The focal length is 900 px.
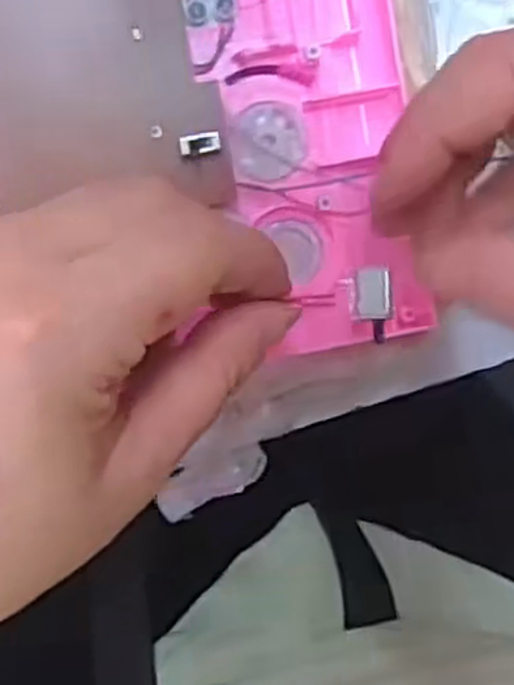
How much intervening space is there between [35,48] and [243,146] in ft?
0.219

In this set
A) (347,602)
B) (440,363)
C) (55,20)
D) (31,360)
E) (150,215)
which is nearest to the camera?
(31,360)

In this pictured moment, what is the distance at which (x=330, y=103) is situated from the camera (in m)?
0.267

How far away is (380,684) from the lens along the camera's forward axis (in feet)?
0.836

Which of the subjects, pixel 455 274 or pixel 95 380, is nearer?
pixel 95 380

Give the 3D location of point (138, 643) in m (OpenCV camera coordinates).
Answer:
(-0.045, 0.114, 0.354)

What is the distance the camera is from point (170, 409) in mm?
210

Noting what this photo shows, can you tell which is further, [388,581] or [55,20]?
[388,581]

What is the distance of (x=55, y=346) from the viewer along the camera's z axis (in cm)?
17.4

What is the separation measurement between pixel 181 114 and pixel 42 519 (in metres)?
0.127

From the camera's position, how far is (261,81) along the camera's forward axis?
0.265 meters

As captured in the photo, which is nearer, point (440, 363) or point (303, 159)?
point (303, 159)

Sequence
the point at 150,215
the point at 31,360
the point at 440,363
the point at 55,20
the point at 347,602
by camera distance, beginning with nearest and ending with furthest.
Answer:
the point at 31,360 → the point at 150,215 → the point at 55,20 → the point at 440,363 → the point at 347,602

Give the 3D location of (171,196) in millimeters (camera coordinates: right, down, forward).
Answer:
(-19, -33, 202)

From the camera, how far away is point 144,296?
0.183m

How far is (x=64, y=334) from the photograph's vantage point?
0.575ft

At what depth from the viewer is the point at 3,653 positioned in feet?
1.183

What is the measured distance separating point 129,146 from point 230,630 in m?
0.203

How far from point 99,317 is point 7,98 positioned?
106 mm

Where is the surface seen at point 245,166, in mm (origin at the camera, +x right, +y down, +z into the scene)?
(-3, -53, 267)

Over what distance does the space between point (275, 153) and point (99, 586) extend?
0.187 metres

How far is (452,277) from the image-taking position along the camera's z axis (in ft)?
0.683
